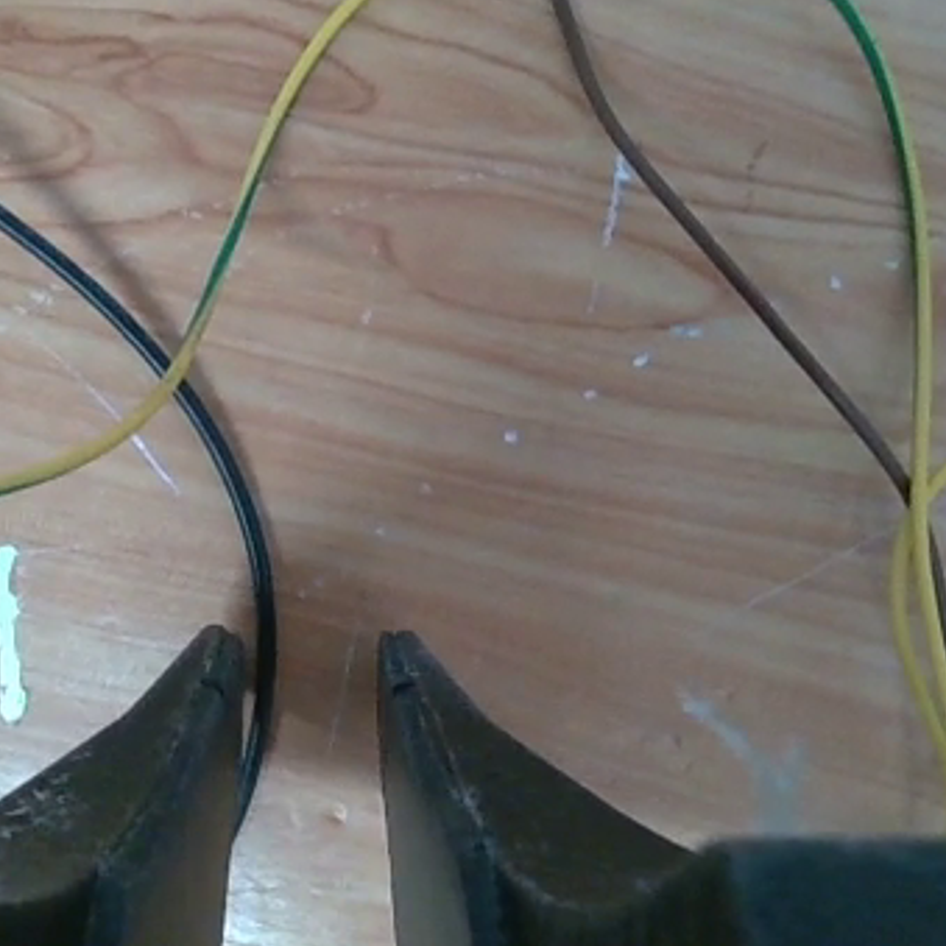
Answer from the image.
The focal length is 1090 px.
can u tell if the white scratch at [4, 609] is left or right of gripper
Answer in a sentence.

With respect to the fingers, the white scratch at [4, 609] is located on the left.

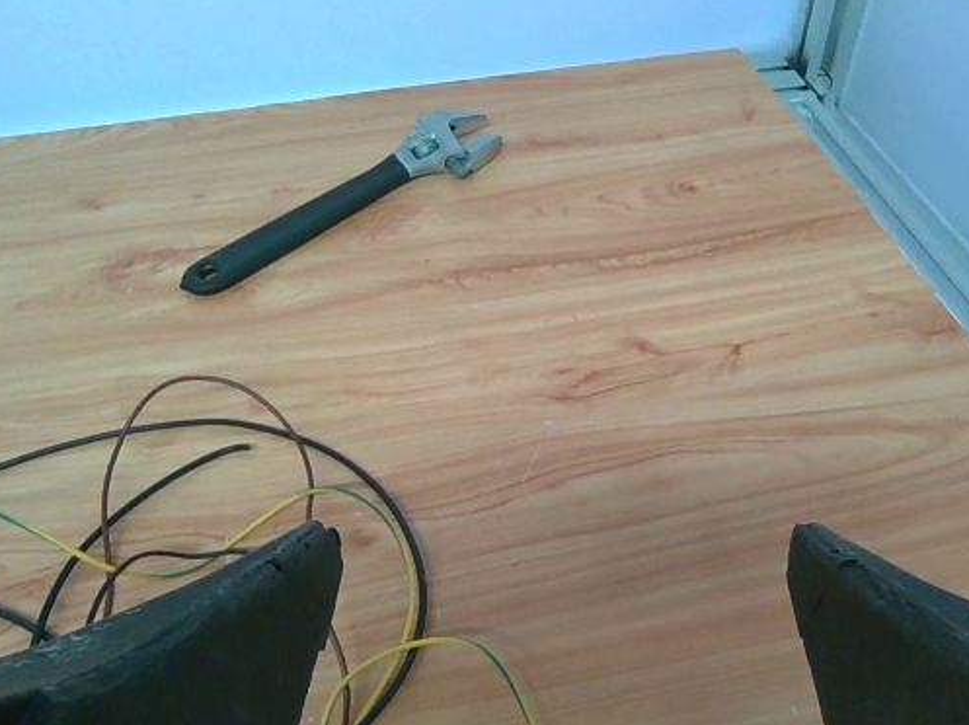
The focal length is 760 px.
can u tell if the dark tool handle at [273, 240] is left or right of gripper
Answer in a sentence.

With respect to the fingers, the dark tool handle at [273, 240] is located on the left.

